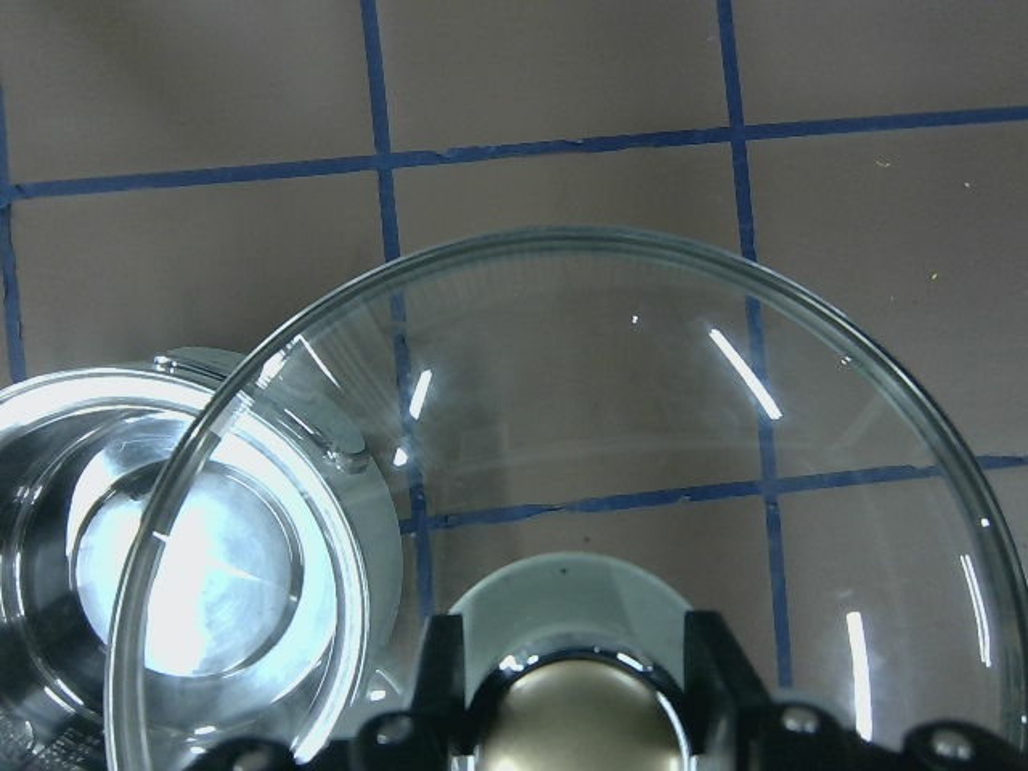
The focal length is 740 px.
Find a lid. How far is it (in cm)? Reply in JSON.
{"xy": [640, 400], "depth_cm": 45.9}
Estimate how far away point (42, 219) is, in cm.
46.8
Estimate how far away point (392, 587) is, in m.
0.471
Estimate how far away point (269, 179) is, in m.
0.476
